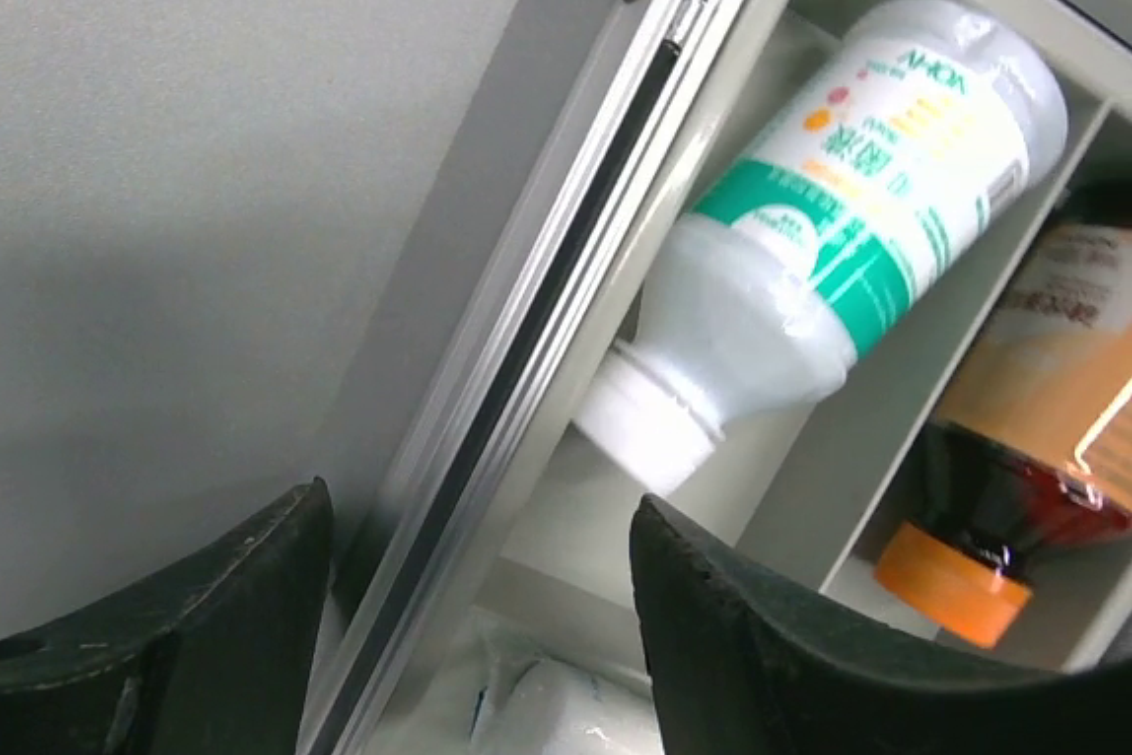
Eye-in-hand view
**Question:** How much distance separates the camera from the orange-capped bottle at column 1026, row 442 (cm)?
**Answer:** 16.0 cm from the camera.

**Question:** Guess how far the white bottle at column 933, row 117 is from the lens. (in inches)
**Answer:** Estimated at 5.5 in.

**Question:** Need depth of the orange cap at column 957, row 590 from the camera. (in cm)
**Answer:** 17.5 cm or so.

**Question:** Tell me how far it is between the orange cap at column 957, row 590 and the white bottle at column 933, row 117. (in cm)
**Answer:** Estimated: 10.5 cm.

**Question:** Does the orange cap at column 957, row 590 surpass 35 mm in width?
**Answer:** no

